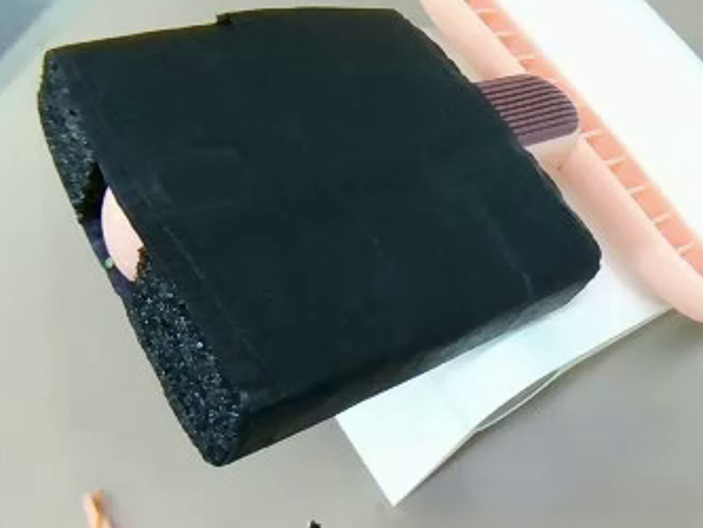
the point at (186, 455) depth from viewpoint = 27.0 cm.
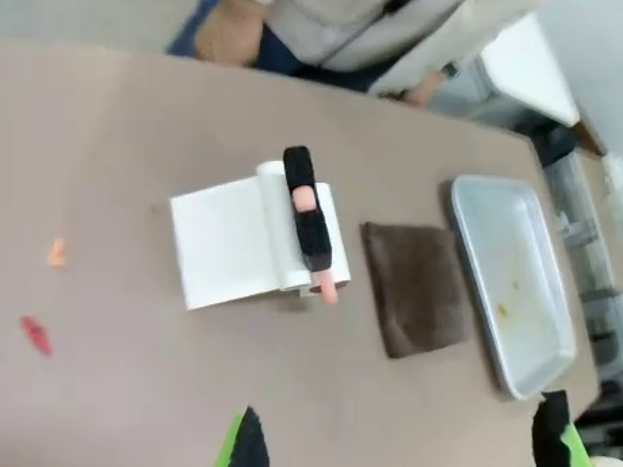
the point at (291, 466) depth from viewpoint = 42.9 cm.
